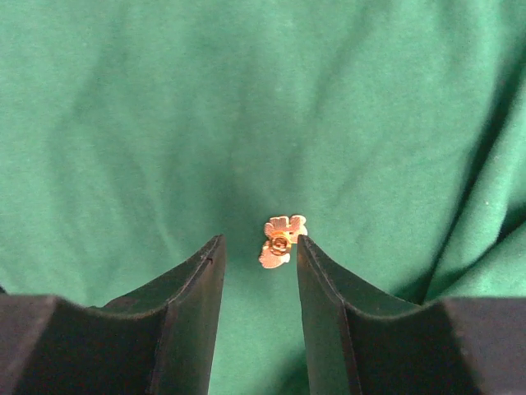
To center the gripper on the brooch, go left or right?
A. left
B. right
B. right
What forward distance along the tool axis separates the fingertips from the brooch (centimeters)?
1.2 cm
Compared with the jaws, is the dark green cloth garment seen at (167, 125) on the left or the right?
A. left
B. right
A. left
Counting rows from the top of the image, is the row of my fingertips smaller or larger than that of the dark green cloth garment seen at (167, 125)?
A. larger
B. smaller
A. larger
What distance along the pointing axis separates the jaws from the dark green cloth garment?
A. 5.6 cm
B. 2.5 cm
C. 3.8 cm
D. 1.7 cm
C. 3.8 cm
